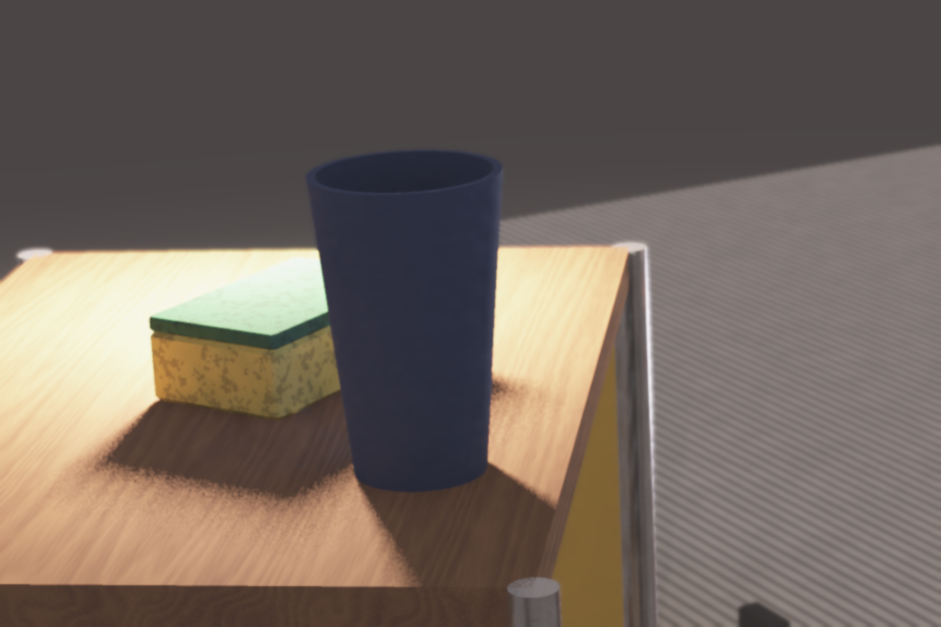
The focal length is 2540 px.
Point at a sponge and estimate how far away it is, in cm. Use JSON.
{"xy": [249, 345], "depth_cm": 94.1}
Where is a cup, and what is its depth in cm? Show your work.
Pixel: (412, 309)
Edges: (404, 150), (404, 491)
Size in the image = 491 - 150 = 341 px
True size ≈ 11.9 cm
Distance = focal length · true size / size in the image = 2540 · 11.9 / 341 = 88.6 cm
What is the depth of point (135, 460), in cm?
91.0
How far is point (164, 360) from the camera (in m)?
0.967
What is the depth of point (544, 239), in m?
6.190
